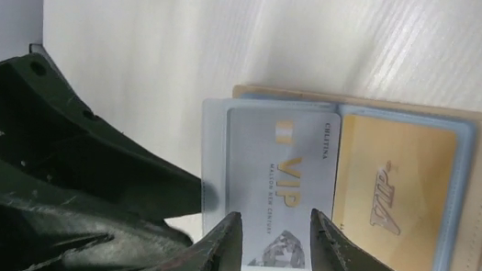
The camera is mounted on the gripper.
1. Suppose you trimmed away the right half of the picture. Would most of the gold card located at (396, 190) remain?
No
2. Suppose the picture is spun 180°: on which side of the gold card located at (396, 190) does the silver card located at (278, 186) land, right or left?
Right
